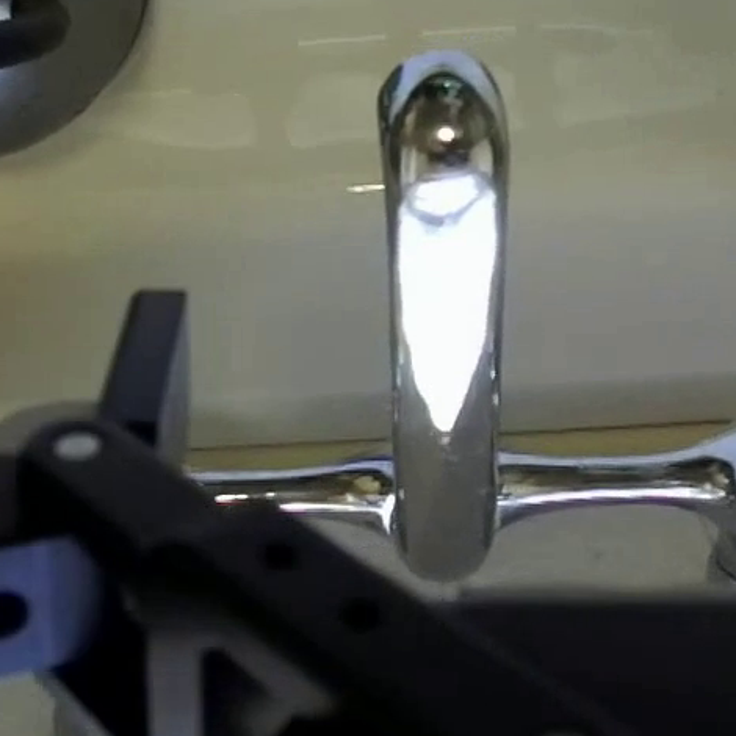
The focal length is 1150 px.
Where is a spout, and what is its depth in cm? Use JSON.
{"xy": [443, 140], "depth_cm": 24.8}
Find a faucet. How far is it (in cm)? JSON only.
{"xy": [436, 492], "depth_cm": 30.4}
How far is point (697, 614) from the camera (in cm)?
9.4
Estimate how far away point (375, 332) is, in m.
0.589
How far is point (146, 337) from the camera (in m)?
0.140
